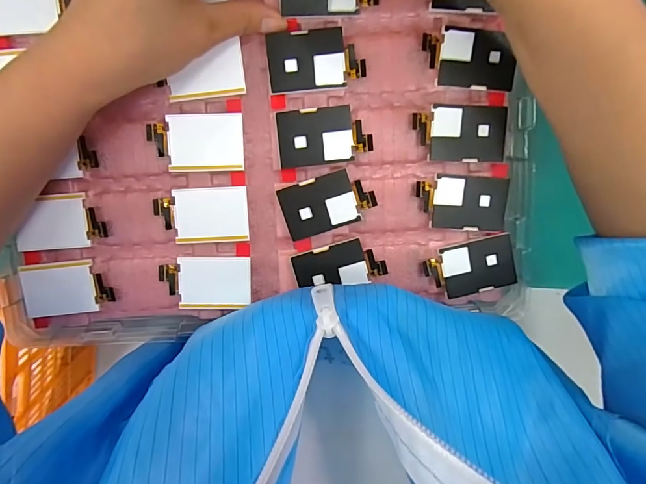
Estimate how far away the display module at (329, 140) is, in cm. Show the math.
Edge pixels: (277, 146), (371, 135)
Physical size ≈ 5.9 cm
Size in pixels = √((371 − 277)² + (146 − 135)²) = 95 px
Focal length ≈ 390 px
Distance = focal length × physical size / size in pixels = 390 × 5.9 / 95 = 24.2 cm
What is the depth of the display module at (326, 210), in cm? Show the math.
Edge pixels: (285, 221), (373, 192)
Physical size ≈ 5.9 cm
Size in pixels = √((373 − 285)² + (221 − 192)²) = 93 px
Distance = focal length × physical size / size in pixels = 390 × 5.9 / 93 = 24.7 cm
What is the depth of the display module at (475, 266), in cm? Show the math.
Edge pixels: (425, 275), (513, 254)
Physical size ≈ 5.9 cm
Size in pixels = √((513 − 425)² + (275 − 254)²) = 90 px
Distance = focal length × physical size / size in pixels = 390 × 5.9 / 90 = 25.6 cm
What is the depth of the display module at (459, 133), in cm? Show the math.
Edge pixels: (412, 128), (506, 131)
Physical size ≈ 5.9 cm
Size in pixels = √((506 − 412)² + (131 − 128)²) = 94 px
Distance = focal length × physical size / size in pixels = 390 × 5.9 / 94 = 24.5 cm
